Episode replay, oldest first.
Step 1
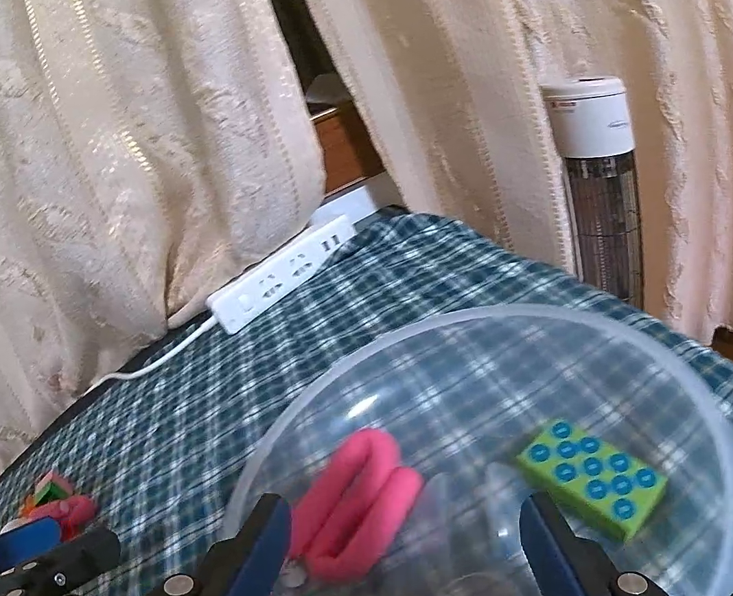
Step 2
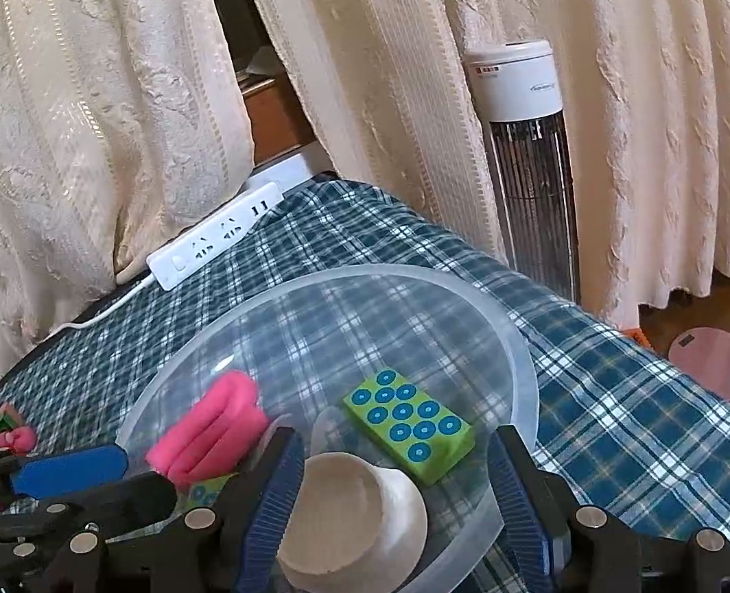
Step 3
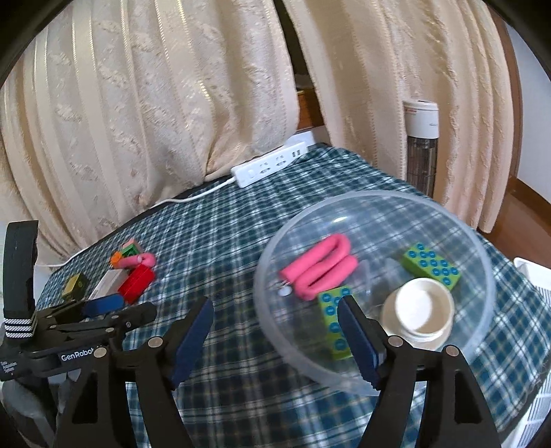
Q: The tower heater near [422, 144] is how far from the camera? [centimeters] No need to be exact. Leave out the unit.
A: 43
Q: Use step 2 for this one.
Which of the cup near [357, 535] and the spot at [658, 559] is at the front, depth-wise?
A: spot at [658, 559]
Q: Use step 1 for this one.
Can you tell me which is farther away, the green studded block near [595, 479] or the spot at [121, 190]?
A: spot at [121, 190]
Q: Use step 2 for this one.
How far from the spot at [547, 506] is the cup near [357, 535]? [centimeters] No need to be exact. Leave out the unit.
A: 8
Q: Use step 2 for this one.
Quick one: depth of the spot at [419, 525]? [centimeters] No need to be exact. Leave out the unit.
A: 14
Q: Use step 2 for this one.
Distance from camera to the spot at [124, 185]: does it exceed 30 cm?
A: Yes
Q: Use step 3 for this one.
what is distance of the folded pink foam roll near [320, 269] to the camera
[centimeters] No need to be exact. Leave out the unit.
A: 20
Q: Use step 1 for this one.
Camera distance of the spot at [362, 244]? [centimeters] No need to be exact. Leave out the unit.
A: 48
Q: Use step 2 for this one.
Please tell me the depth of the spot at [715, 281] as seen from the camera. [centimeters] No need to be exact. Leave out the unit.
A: 103
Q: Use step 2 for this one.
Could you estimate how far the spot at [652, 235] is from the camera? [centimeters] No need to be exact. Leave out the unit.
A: 88
